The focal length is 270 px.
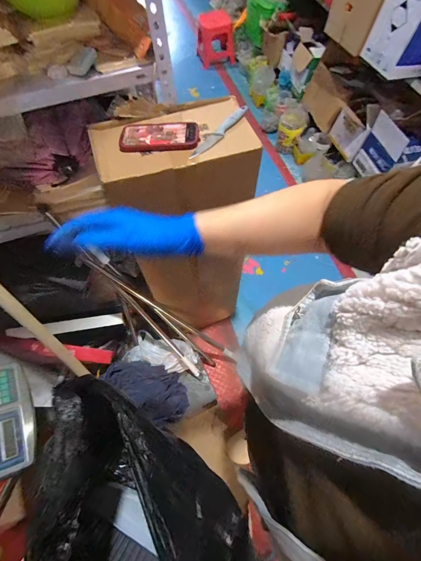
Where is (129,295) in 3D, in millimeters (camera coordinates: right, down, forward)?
(-273, 49, 913)

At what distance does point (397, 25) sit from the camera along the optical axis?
1029 millimetres

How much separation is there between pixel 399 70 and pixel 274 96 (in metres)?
0.884

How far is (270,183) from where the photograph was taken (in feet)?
5.736

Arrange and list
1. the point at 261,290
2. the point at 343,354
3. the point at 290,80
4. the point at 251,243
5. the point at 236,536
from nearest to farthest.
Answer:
the point at 343,354, the point at 251,243, the point at 236,536, the point at 261,290, the point at 290,80

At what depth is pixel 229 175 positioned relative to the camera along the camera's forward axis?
1.933 ft

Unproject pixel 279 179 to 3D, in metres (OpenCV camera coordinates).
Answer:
(0.455, -0.660, 1.784)

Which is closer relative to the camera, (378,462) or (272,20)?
(378,462)

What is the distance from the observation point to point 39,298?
995 mm

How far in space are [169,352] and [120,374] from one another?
19.8 centimetres

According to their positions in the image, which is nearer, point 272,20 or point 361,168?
point 361,168

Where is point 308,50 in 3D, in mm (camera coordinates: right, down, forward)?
(612, -1436, 1697)

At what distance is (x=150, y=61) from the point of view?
0.549 meters

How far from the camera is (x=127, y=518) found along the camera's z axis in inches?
19.61

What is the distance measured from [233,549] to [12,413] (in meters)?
0.551

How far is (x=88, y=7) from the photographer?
1.730ft

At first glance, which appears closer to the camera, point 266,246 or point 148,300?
point 266,246

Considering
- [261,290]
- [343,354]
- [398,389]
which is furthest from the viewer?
[261,290]

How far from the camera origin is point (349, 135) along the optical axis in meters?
1.493

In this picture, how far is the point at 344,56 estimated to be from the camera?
1.541 m

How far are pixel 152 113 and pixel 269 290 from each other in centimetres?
91.4

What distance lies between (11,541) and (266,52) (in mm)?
3074

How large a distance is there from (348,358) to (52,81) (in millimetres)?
699
